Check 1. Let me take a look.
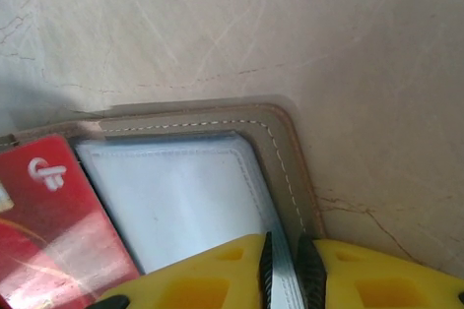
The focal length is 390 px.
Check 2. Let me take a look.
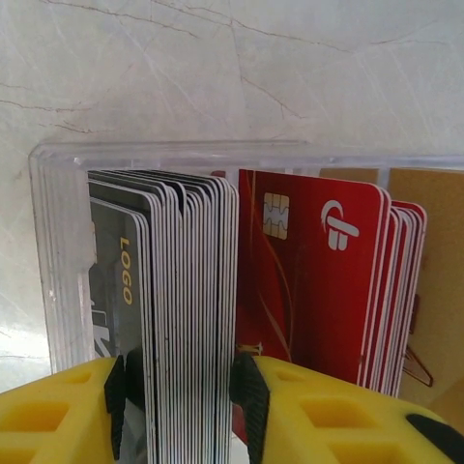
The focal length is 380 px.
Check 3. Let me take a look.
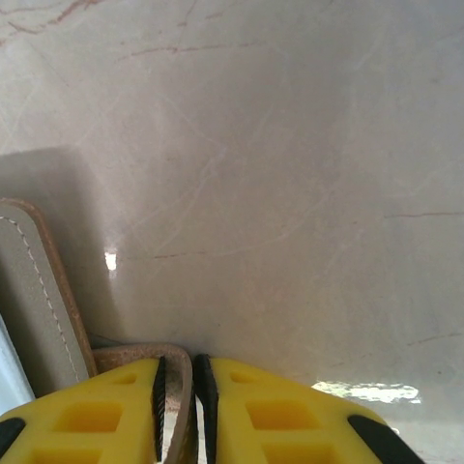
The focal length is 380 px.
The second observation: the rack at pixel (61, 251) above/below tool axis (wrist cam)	Up 8 millimetres
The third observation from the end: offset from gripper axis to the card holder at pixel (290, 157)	Left 0 millimetres, up 26 millimetres
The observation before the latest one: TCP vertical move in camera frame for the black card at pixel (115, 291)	Up
